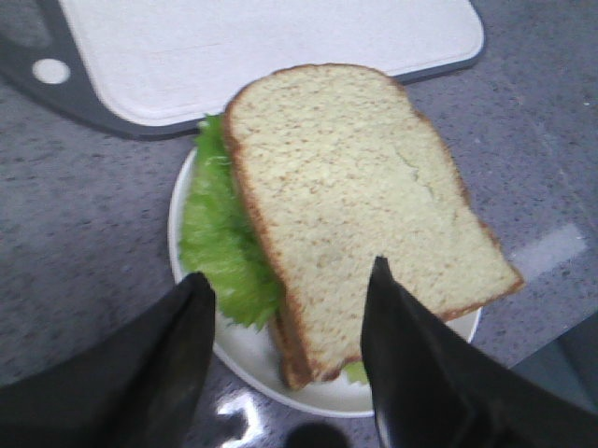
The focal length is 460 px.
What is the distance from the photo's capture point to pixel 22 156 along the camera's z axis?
23.3cm

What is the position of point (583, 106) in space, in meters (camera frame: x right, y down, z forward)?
(0.242, -0.082, 0.394)

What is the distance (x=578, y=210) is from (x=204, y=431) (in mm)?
305

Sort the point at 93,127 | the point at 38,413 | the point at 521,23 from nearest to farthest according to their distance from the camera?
the point at 38,413 < the point at 93,127 < the point at 521,23

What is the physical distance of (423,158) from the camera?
0.227 metres

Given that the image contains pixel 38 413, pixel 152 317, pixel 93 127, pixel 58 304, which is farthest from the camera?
pixel 93 127

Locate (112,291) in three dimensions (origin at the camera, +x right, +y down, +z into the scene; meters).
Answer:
(-0.092, 0.043, 0.226)

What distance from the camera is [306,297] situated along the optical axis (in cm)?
19.4

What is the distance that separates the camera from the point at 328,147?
219 millimetres

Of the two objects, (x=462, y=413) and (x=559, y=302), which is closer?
(x=462, y=413)

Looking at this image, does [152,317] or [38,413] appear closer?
[38,413]

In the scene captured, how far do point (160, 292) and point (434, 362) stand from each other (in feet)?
0.591

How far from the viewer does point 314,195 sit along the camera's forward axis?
21.0cm

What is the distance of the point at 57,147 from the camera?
0.790 ft

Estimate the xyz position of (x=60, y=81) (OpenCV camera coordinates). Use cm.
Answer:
(-12.7, -6.5, 24.5)

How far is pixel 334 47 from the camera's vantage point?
31.8 centimetres

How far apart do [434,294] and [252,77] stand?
0.561ft

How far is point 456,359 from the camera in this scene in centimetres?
8.0

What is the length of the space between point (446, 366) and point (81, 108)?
0.762ft

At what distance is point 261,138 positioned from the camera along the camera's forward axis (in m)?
0.214

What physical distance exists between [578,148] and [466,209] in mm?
213

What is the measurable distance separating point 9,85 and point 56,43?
0.033 m

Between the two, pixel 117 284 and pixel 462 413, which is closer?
pixel 462 413
